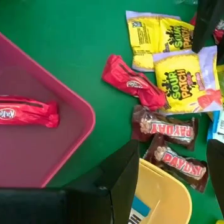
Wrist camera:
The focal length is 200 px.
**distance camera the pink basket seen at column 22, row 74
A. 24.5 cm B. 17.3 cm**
A.

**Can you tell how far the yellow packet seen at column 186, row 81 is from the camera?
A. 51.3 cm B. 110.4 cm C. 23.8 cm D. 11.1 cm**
C.

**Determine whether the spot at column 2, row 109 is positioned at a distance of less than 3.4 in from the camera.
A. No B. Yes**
A.

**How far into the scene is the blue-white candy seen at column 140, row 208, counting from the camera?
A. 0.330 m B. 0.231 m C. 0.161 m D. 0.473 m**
B.

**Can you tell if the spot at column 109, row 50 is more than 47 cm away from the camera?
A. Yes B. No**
B.

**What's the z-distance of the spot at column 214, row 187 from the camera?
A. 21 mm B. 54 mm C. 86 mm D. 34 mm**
C.

